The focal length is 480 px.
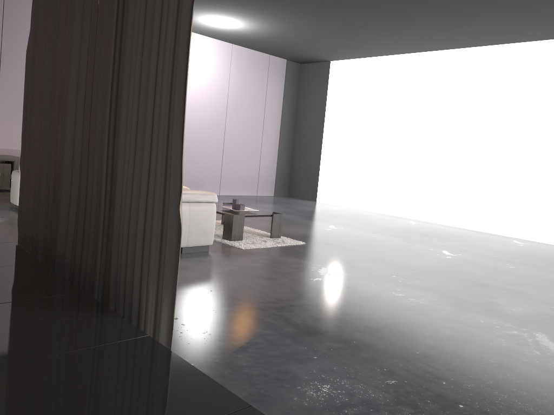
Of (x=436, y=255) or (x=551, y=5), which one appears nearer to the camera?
(x=436, y=255)

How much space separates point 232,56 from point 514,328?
25.2ft

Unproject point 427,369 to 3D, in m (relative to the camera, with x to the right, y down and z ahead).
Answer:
(0.70, 0.86, 2.23)

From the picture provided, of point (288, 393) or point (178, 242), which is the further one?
point (288, 393)

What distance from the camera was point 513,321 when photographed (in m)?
3.08

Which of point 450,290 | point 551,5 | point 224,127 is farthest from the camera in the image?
point 224,127

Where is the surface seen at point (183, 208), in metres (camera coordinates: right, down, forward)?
(-0.79, 0.21, 4.04)

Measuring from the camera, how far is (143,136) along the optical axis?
195 centimetres

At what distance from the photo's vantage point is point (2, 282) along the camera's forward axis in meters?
1.96

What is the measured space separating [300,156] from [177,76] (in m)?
9.04

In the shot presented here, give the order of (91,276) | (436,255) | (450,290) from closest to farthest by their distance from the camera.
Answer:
(91,276)
(450,290)
(436,255)

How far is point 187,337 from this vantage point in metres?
2.33

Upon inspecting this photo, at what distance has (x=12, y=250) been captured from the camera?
8.14ft

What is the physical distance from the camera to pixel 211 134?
30.4ft

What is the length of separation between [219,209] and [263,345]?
3011mm

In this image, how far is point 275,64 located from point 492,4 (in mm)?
5131

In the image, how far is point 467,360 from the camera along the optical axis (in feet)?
7.81

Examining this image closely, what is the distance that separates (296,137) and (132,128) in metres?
8.93

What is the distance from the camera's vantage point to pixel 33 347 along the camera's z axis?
1399 millimetres

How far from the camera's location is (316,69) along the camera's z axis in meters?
10.4

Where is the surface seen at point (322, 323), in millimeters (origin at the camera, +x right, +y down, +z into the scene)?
(258, 792, 2705)

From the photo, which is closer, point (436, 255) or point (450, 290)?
point (450, 290)

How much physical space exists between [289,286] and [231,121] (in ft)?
21.5
